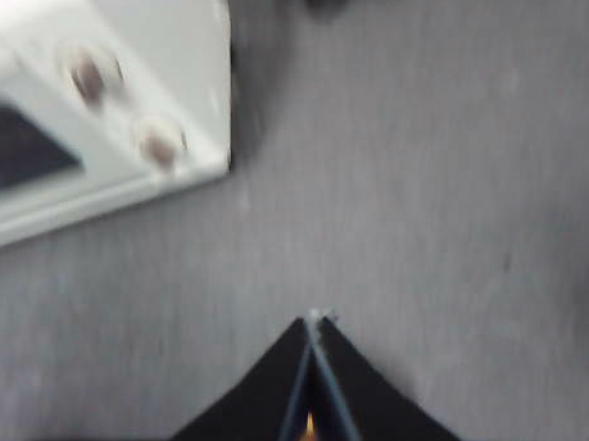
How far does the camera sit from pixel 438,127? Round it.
42 cm
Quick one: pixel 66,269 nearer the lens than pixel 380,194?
no
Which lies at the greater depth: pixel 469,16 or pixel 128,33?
pixel 469,16
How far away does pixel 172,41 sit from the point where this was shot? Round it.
41 cm
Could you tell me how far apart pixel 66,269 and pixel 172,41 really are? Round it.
22 cm
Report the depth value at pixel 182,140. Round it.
43 cm
